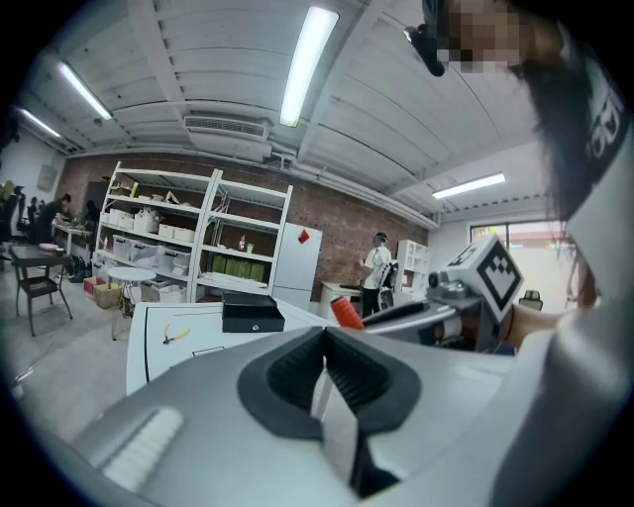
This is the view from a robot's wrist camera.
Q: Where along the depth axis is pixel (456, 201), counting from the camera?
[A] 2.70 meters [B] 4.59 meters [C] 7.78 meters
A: A
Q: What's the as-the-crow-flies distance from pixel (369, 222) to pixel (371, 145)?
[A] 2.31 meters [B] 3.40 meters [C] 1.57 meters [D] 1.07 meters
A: C
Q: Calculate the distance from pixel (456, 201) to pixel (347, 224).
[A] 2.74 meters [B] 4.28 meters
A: A
